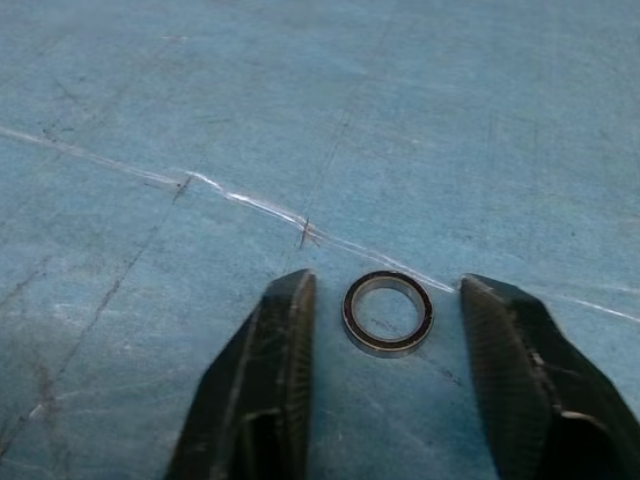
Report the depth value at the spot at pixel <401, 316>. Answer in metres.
0.10 metres
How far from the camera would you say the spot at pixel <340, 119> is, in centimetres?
15 centimetres
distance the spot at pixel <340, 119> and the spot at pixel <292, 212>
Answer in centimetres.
4 centimetres
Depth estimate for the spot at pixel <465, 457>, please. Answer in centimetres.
9 centimetres
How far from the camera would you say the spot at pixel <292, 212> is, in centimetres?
12 centimetres
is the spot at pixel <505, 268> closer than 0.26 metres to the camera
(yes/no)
yes
